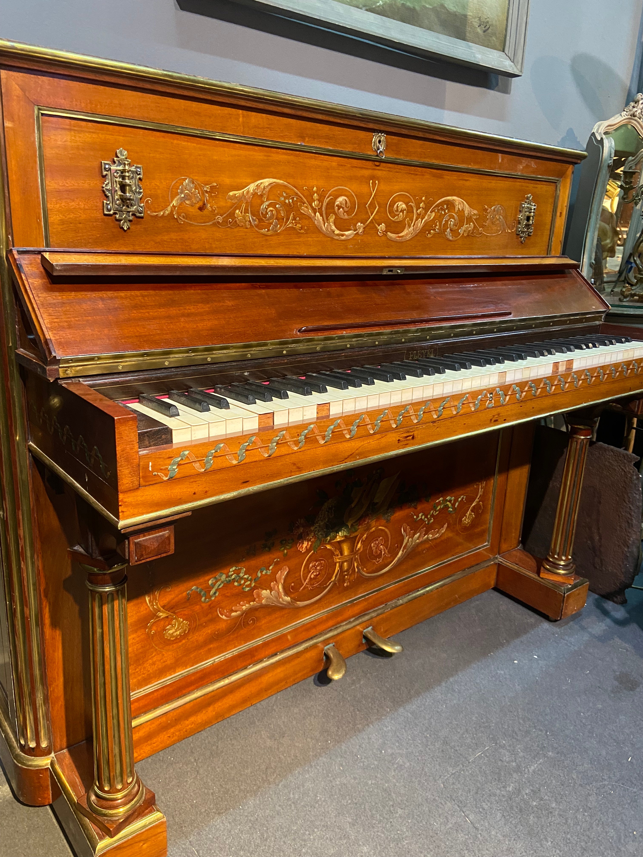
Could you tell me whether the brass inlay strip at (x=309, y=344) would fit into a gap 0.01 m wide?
no
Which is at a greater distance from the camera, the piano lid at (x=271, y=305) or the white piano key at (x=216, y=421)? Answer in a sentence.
The piano lid is more distant.
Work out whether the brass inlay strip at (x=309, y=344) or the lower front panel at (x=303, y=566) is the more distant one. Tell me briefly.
the lower front panel
